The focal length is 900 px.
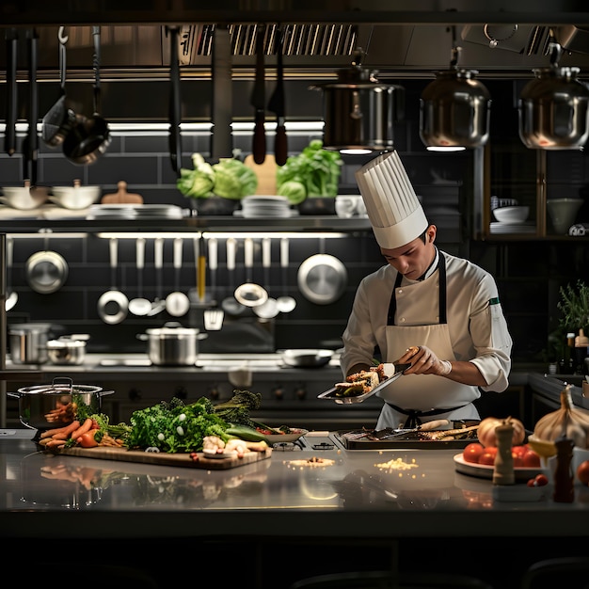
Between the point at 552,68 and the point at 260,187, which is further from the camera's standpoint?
the point at 260,187

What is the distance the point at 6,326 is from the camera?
16.7 ft

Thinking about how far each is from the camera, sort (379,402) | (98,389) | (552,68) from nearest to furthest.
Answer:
(552,68) < (98,389) < (379,402)

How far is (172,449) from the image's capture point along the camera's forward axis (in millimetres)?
2834

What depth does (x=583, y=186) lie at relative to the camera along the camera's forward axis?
5289 millimetres

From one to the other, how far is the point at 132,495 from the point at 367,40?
96.7 inches

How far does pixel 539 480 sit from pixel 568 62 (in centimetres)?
210

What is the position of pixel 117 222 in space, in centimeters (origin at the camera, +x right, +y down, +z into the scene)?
(-102, -42, 518)

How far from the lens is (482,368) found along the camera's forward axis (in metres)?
3.48

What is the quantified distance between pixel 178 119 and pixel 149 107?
2.50 metres

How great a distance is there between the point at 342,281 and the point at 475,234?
0.90 metres

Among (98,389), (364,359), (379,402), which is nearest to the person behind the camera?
(98,389)

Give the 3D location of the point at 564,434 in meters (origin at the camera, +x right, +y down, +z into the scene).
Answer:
(0.73, 0.38, 2.44)

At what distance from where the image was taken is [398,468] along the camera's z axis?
273 cm

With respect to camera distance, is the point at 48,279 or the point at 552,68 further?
the point at 48,279

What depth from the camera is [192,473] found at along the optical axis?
8.81ft

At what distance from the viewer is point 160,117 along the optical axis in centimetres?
509

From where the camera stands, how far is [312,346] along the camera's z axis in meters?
5.64

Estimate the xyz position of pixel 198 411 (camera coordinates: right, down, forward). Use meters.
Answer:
(-0.31, 0.38, 2.93)

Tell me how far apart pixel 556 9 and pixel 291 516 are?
1.59 m

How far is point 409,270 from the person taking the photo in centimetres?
375

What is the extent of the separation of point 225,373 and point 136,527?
2.69 m
